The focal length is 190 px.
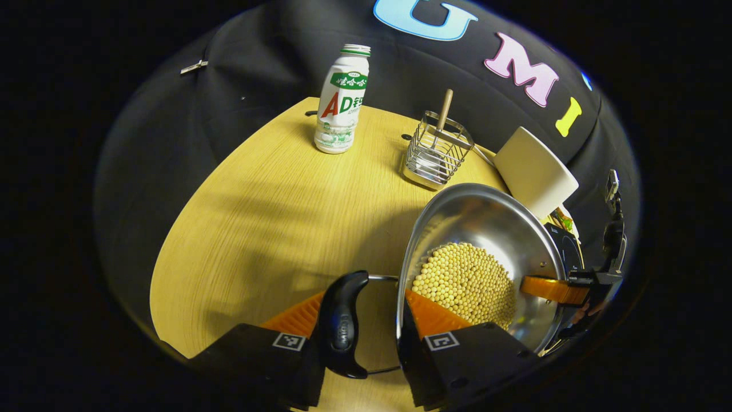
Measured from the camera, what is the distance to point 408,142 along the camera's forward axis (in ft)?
1.176

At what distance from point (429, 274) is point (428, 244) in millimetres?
38

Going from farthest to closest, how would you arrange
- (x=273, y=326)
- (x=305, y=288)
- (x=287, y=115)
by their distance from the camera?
(x=287, y=115) > (x=305, y=288) > (x=273, y=326)

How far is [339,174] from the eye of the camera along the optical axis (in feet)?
0.797

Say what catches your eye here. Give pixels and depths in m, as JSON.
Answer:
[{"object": "pot", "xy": [486, 229], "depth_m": 0.223}]

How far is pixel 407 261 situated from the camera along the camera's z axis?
11.9cm

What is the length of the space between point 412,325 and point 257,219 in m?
0.178

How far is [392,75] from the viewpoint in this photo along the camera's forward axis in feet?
1.373

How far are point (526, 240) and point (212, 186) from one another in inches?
17.73

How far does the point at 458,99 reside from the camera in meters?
0.466

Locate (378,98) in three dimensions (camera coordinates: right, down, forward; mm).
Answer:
(26, -406, 490)

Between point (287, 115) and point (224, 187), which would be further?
point (287, 115)

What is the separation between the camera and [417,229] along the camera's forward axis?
0.140 metres

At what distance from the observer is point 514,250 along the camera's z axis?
0.701 feet

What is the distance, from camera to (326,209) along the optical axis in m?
0.203

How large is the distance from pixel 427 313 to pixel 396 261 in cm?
9.1

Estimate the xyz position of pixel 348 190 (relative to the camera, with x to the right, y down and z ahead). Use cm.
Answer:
(-2.7, -2.8, 22.9)
